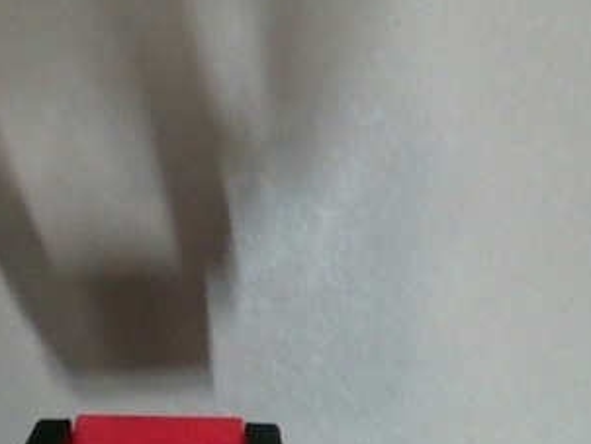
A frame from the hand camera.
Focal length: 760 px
the point at (x=490, y=433) z distance from camera (mm): 217
camera-nearest of the point at (x=132, y=370) and the point at (x=24, y=216): point at (x=24, y=216)
the point at (x=59, y=362) to the point at (x=24, y=188) depth separation (mm): 27
farther of the point at (x=345, y=355) and the point at (x=12, y=175): point at (x=345, y=355)
